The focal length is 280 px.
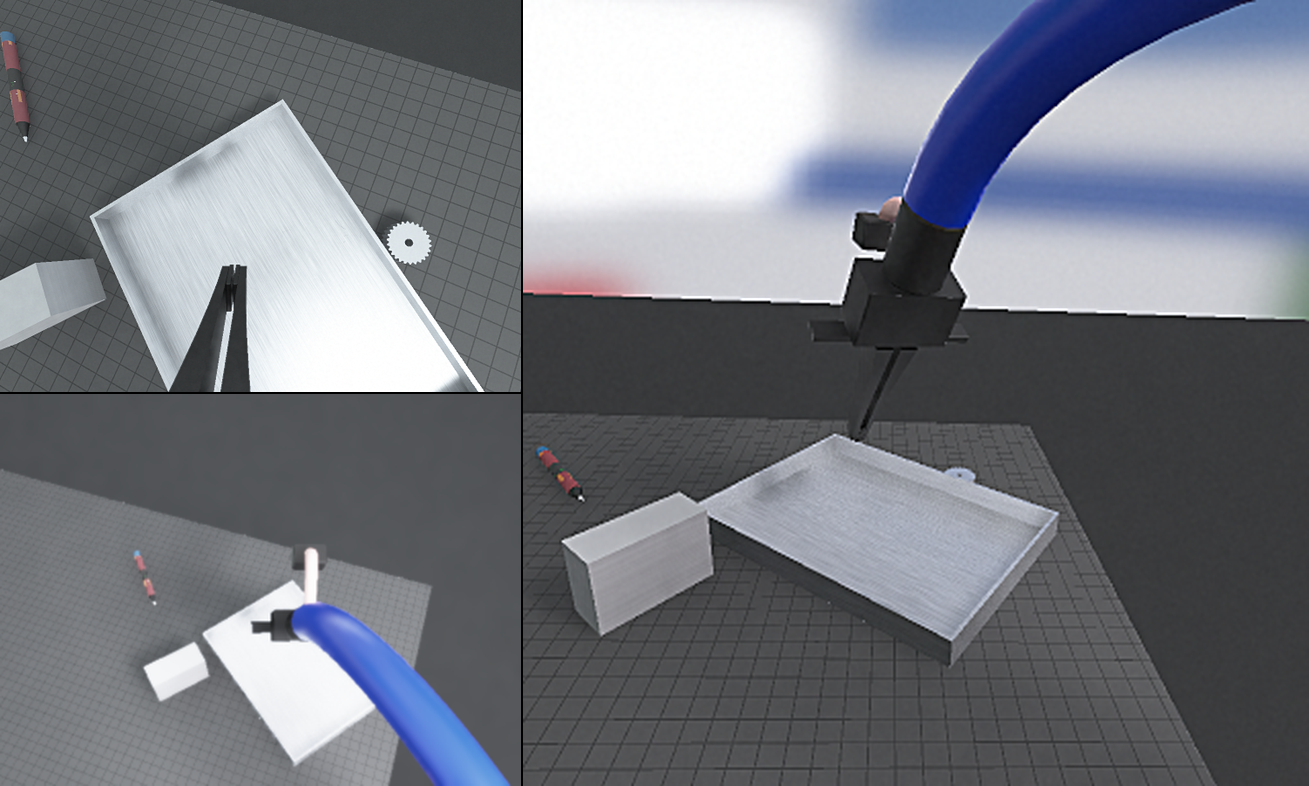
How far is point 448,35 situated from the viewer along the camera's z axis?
112.6 centimetres

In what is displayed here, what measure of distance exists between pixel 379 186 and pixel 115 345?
253mm

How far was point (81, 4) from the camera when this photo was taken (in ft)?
0.951

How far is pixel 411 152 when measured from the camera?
0.766 ft

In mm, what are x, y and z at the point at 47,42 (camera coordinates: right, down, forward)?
(-223, -160, 286)

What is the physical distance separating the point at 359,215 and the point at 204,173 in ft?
0.433

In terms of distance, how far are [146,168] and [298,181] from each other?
0.137m

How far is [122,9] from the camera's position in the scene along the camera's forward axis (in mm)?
284

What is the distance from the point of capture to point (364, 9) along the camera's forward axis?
46.44 inches

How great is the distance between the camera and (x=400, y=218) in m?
0.226

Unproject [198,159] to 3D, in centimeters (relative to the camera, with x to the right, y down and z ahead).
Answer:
(-5.2, -3.1, 23.6)

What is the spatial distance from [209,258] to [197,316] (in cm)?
4.6

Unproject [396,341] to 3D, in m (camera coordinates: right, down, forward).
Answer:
(0.100, 0.106, 0.209)

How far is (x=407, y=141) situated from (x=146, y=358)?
0.277 m

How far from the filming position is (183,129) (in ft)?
0.839

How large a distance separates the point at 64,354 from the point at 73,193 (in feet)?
0.444

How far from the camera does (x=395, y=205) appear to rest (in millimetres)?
228

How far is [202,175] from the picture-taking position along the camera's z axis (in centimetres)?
24.3
